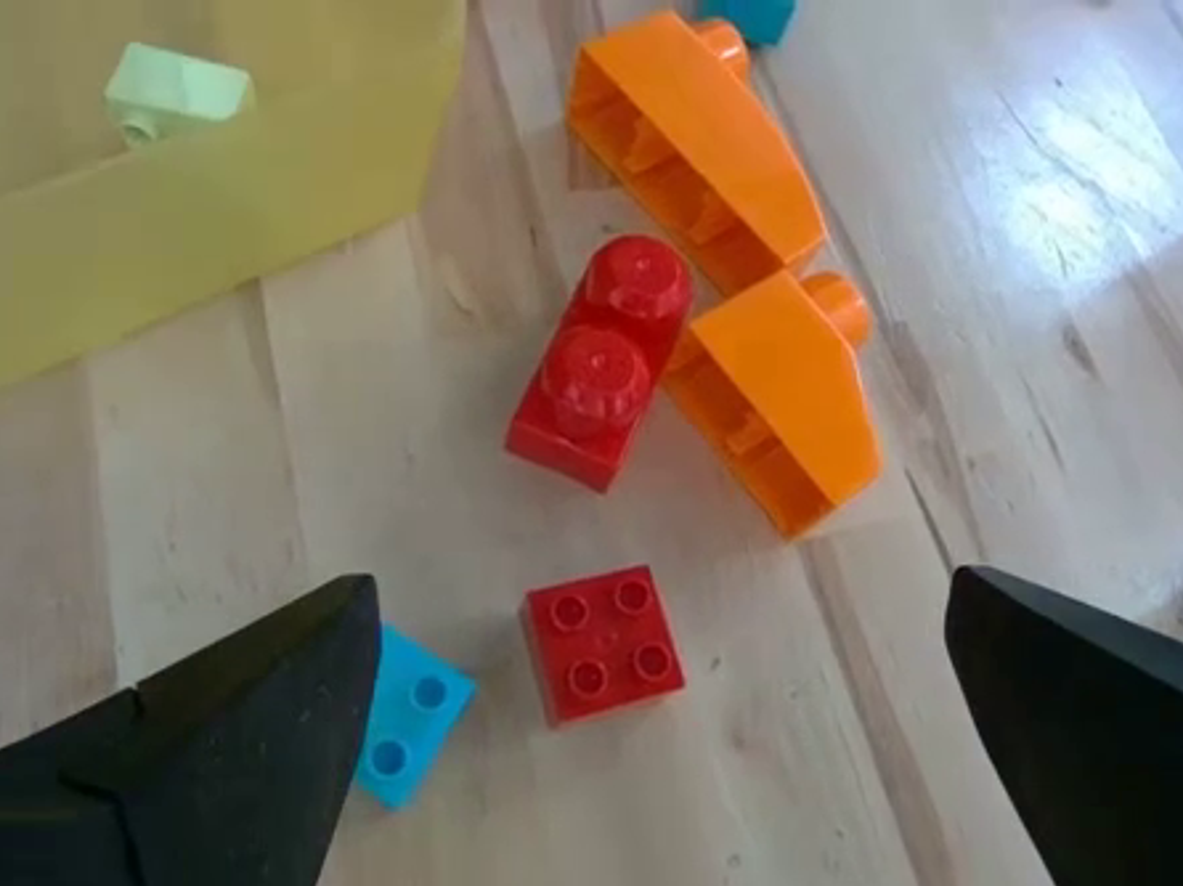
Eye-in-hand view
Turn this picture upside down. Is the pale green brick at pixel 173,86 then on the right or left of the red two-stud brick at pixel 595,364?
right
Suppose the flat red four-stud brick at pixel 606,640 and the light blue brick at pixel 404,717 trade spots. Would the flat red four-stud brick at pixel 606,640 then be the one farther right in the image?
no
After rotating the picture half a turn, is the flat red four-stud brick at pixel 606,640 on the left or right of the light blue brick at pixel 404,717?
left
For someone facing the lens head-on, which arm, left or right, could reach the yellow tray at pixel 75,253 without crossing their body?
right
